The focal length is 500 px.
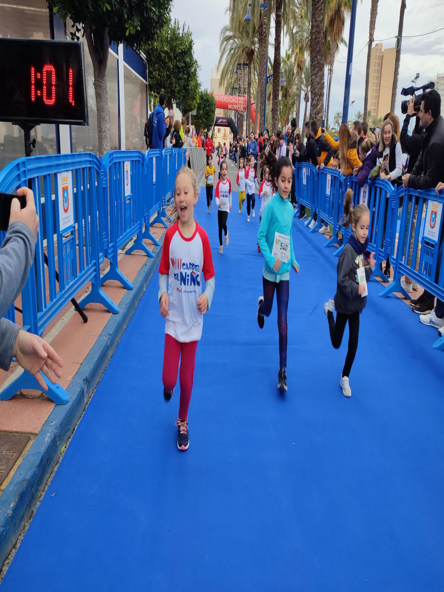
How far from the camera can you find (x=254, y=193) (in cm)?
1494

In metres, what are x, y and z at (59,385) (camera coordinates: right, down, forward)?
(-1.18, 0.65, 3.65)

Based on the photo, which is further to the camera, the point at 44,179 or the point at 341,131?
the point at 341,131

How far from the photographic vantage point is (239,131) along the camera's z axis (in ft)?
248

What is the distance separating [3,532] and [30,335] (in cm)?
134

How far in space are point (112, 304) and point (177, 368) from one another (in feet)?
7.53

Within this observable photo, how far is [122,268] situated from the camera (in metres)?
7.35

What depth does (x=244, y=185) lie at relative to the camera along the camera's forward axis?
14.5 m

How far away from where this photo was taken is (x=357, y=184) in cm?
885

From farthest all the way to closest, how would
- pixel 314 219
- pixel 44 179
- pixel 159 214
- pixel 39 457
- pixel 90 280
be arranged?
pixel 314 219, pixel 159 214, pixel 90 280, pixel 44 179, pixel 39 457

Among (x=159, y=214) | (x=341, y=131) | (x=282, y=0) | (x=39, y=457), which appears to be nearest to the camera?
(x=39, y=457)

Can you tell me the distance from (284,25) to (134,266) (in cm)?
2840

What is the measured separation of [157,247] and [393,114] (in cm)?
457

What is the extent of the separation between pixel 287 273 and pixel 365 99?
1393 inches

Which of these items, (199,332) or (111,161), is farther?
(111,161)

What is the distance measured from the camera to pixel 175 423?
12.2 feet

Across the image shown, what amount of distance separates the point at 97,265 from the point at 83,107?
159cm

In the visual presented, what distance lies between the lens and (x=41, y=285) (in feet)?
11.7

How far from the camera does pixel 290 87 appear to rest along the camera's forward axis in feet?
201

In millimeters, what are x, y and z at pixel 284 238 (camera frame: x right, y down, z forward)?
(562, -519, 4531)

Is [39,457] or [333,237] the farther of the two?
[333,237]

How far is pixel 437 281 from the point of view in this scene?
226 inches

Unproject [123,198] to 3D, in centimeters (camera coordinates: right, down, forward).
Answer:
(-130, -129, 662)
